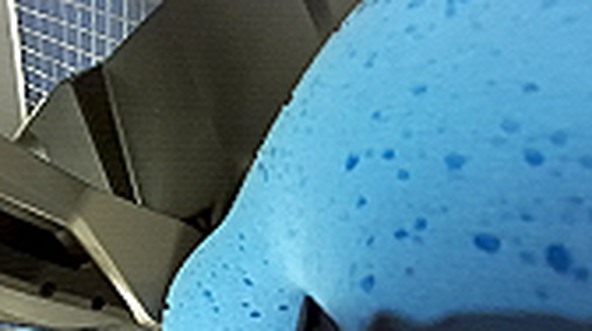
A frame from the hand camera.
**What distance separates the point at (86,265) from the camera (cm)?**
Approx. 19.9 cm.

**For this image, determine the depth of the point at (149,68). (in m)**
Approx. 0.356 m.

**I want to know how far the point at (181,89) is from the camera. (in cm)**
Approx. 33.5 cm.

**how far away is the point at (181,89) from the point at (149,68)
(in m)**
Approx. 0.057 m.

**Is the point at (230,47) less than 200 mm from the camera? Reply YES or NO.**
NO.

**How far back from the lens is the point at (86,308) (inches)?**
Approx. 7.6 in.

